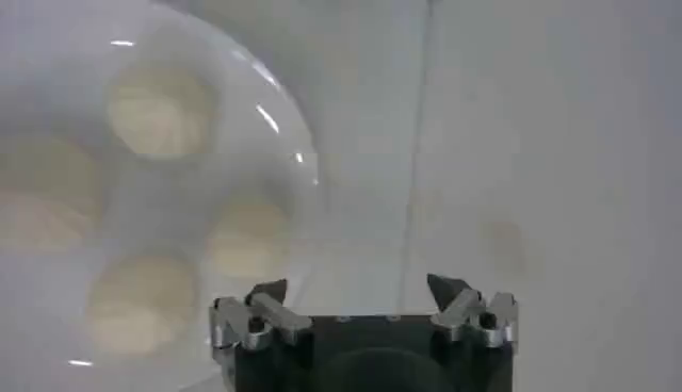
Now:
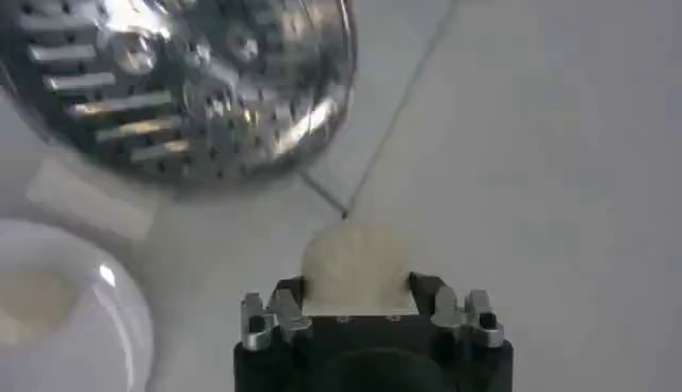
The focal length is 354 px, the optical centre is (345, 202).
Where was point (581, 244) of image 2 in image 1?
out of view
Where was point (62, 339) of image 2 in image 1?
[224, 160]
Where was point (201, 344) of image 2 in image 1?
[348, 154]
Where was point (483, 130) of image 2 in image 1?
out of view
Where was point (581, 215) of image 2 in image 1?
out of view
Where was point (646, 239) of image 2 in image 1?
out of view
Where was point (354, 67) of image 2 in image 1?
out of view
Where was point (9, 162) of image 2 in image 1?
out of view
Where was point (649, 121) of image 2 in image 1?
out of view
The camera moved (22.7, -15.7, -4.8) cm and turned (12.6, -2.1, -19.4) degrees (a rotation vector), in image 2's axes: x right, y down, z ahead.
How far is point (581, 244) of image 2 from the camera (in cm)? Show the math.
In image 1: out of view, so can't triangulate
Estimated depth ≈ 83.3 cm
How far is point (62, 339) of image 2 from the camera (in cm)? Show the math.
In image 1: (224, 160)
Lens distortion: small
Corrected for the turn = (224, 160) rotated by (-12.6, 2.1, 19.4) degrees = (247, 202)
Shift in x = 247 - 62 = 185 px
Pixels from centre = 247 - 345 = -98 px
Depth = (focal length · move right - pixels from centre · move ahead) / shift = (354 · 22.7 - (-98) · (-4.8)) / 185 = (8035.8 - 470.4) / 185 = 7565.4 / 185 = 40.9 cm
